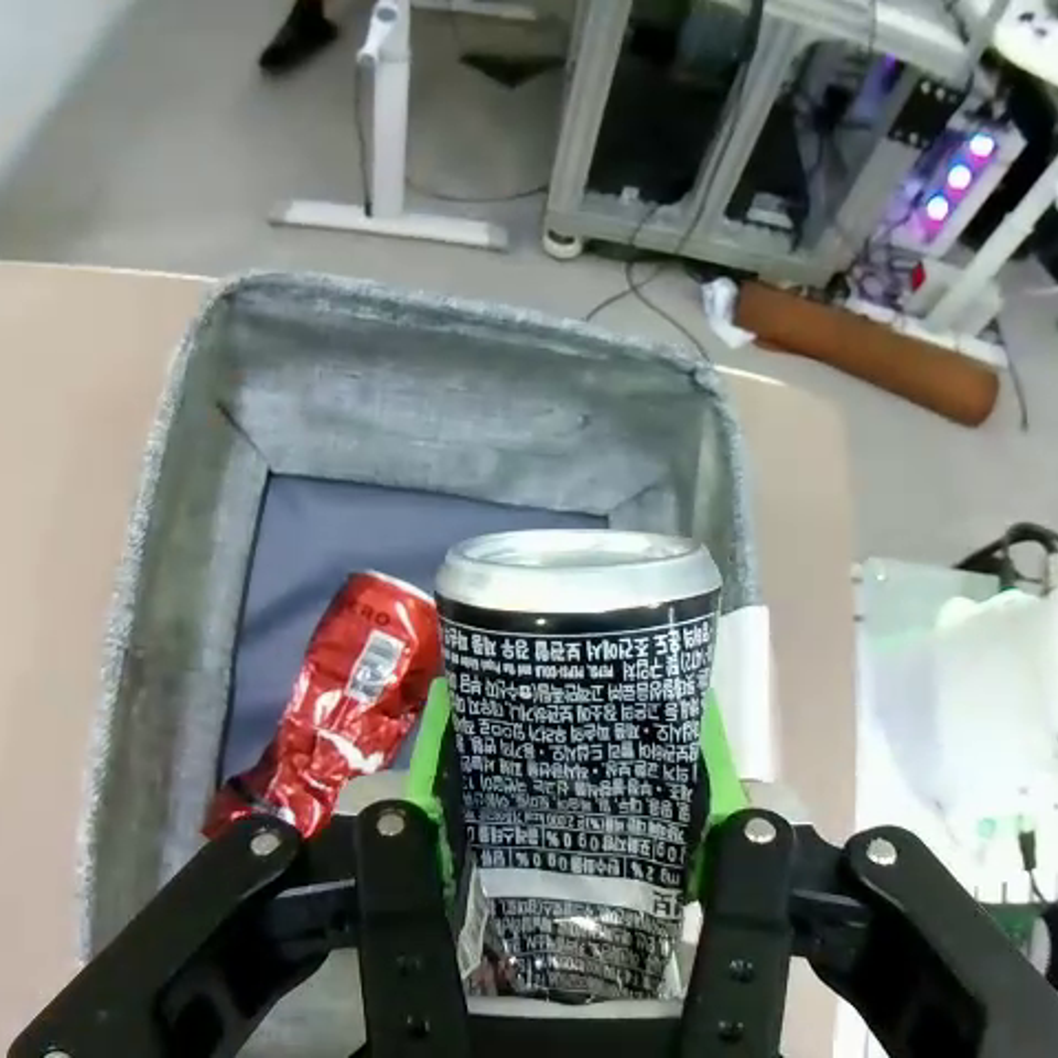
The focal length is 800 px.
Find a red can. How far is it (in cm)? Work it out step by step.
Position in the image: (371, 662)
Opposite edges: (289, 698), (391, 758)
Apparent size = sqrt((391 - 289)^2 + (758 - 698)^2) = 118 px
Actual size ≈ 4.5 cm
Depth = focal length * actual size / apparent size = 800 * 4.5 / 118 = 30.5 cm
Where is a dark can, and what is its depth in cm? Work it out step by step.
Position in the image: (576, 633)
Opposite edges: (461, 765), (699, 765)
Apparent size = 699 - 461 = 238 px
Actual size ≈ 3.9 cm
Depth = focal length * actual size / apparent size = 800 * 3.9 / 238 = 13.1 cm
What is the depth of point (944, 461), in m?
1.52
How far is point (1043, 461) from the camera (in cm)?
157.5
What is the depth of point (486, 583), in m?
0.12
